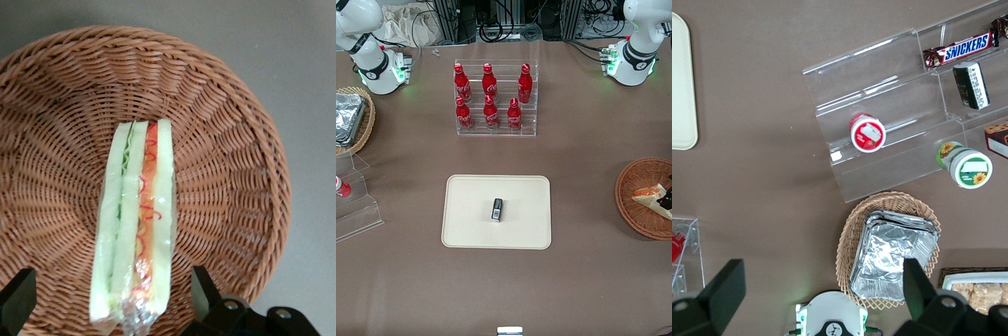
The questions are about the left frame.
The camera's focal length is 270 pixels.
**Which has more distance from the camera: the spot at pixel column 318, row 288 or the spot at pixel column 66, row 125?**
The spot at pixel column 318, row 288.

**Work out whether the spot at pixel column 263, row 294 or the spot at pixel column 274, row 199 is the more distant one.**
The spot at pixel column 263, row 294.

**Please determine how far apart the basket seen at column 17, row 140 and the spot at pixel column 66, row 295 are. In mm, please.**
~165 millimeters.

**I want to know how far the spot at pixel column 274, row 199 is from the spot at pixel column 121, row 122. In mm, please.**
~148 millimeters.

